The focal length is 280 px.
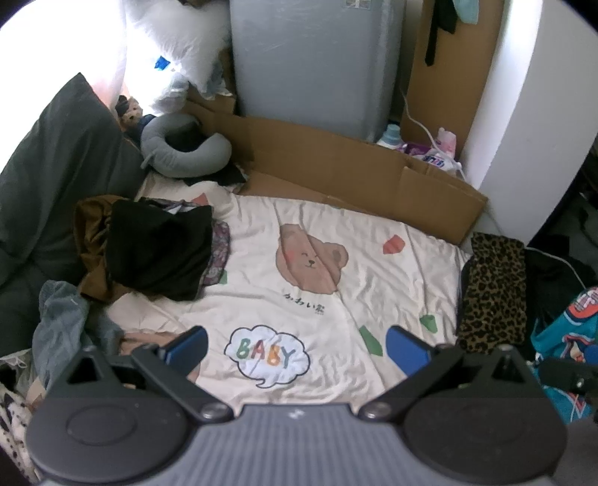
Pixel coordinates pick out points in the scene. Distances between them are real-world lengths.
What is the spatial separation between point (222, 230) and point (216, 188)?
14.3 cm

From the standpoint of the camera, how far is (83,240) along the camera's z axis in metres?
0.60

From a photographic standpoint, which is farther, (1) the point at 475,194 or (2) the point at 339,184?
(2) the point at 339,184

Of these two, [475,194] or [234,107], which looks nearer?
[475,194]

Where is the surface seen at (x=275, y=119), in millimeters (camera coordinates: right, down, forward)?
(-71, -431, 740)

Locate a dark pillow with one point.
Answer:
(56, 168)

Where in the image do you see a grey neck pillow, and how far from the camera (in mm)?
[183, 153], 729 mm

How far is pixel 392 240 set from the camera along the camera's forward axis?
2.398ft

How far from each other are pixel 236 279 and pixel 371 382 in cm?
39.4

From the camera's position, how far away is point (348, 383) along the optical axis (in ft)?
1.69

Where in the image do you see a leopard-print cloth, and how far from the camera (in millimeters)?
[493,292], 545 millimeters

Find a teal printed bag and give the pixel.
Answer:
[568,337]

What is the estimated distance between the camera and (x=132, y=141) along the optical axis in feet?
2.32

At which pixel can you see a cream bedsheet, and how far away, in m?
[378,284], 0.654 m

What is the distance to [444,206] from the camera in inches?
25.11

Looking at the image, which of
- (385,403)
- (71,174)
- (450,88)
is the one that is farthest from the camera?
(450,88)

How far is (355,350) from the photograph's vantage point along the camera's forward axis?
0.56m

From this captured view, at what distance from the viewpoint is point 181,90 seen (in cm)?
68.1

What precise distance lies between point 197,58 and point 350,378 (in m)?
0.92

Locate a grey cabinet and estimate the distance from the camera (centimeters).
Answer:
[310,67], 59.6 centimeters

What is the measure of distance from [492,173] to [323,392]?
2.113 feet

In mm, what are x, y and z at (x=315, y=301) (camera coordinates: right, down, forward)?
(38, 88, 629)

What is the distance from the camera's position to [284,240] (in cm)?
72.3
